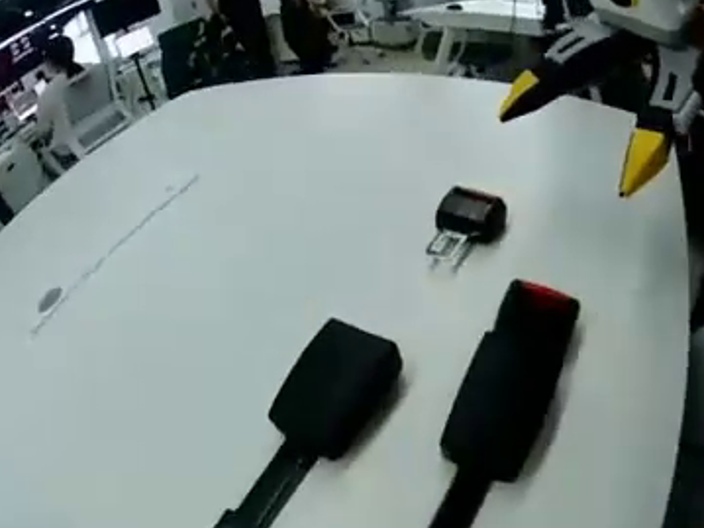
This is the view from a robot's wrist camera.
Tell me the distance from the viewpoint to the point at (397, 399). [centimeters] 23.9 cm
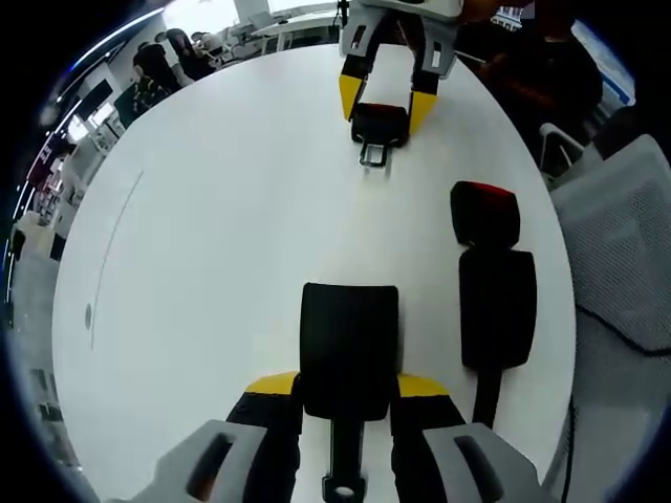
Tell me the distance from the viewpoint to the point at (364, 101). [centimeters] 21.2 cm
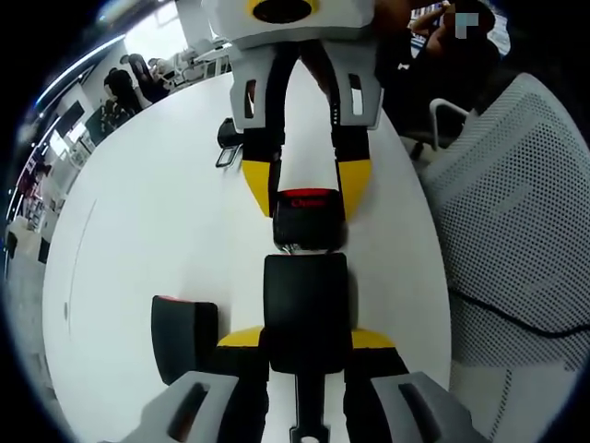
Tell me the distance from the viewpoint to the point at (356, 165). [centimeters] 11.7 cm
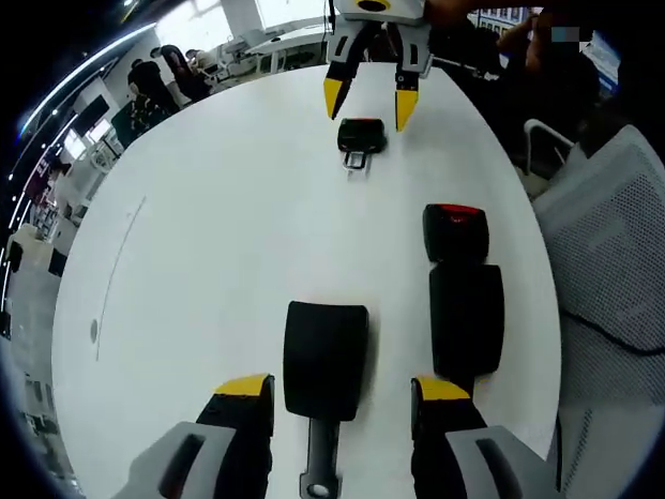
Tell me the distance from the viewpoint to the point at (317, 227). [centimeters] 19.6 cm
